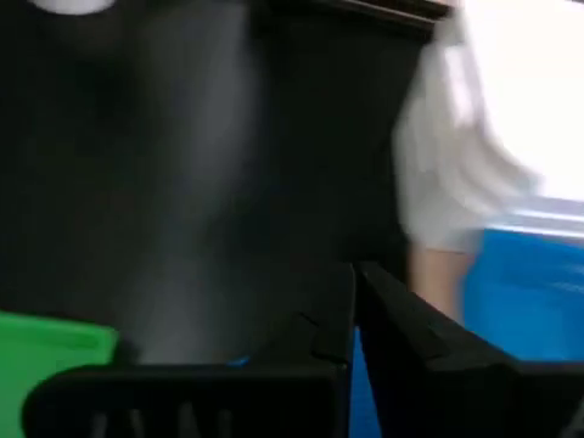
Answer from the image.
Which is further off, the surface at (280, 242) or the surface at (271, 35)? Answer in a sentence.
Of the surface at (280, 242) and the surface at (271, 35), the more distant from the viewpoint is the surface at (271, 35).

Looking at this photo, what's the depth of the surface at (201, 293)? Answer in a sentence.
Measured from the camera, the surface at (201, 293) is 40.3cm away.

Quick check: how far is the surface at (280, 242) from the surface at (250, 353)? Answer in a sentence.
In the real scene, the surface at (280, 242) and the surface at (250, 353) are separated by 12.0cm, point to point.

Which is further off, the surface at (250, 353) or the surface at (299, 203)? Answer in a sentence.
Of the surface at (250, 353) and the surface at (299, 203), the camera is farther from the surface at (299, 203).

